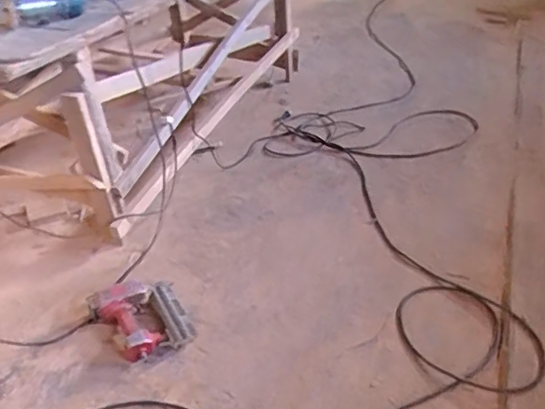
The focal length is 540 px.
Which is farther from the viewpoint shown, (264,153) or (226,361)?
(264,153)

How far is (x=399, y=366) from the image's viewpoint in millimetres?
1372

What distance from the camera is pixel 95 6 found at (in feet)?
5.992

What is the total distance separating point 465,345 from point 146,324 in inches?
33.94

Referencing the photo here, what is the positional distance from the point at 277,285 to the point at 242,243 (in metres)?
0.282

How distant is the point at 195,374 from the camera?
1.374 metres

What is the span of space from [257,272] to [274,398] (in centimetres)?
54.4

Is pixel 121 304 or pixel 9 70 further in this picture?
pixel 121 304

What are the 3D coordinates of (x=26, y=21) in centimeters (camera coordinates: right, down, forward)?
(-73.3, -54.7, 166.1)

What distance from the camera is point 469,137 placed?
2693 millimetres

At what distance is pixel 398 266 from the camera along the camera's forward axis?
1.760 m

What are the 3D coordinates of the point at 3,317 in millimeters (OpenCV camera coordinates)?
(-775, 326, 1608)

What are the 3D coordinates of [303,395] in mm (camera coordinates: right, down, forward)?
(73, 452, 1281)

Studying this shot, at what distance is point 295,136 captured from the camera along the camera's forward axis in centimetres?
275.8

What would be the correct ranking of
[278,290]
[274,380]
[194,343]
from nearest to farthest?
[274,380] → [194,343] → [278,290]

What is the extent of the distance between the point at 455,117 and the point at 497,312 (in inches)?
61.16

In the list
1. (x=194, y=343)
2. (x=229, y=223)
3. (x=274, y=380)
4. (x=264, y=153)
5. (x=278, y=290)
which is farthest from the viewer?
(x=264, y=153)

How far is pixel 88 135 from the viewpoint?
1764 mm

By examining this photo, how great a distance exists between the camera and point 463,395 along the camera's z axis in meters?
1.269

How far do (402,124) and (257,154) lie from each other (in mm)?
710

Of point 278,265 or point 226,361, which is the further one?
point 278,265

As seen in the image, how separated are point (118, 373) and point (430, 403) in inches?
30.70

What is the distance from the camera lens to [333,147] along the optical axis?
8.382 ft
